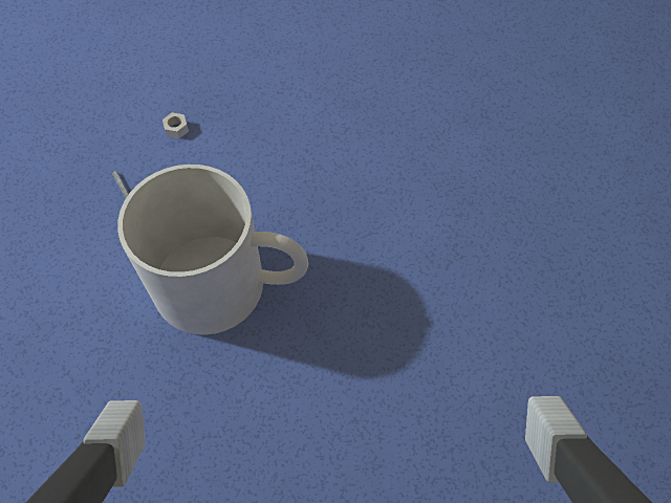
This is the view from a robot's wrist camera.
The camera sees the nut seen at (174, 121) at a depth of 568 mm.
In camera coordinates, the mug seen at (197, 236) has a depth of 509 mm.
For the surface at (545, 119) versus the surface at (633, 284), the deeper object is the surface at (545, 119).
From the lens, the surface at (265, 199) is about 535 mm away.
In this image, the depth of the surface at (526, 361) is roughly 470 mm.
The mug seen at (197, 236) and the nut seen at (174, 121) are 124 mm apart.
